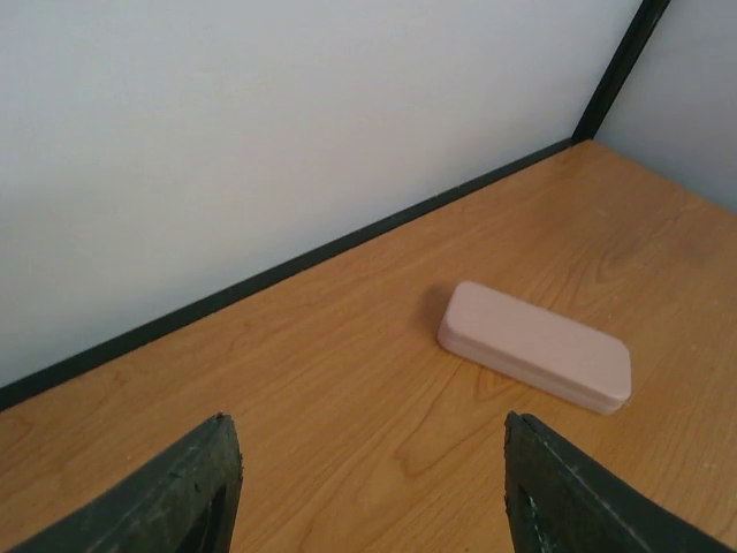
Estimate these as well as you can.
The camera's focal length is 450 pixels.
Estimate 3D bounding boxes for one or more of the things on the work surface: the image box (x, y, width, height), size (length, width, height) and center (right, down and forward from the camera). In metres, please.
pink rectangular block: [438, 281, 193, 133]; [0.160, 0.069, 0.031]; [0.144, 0.064, 0.401] m

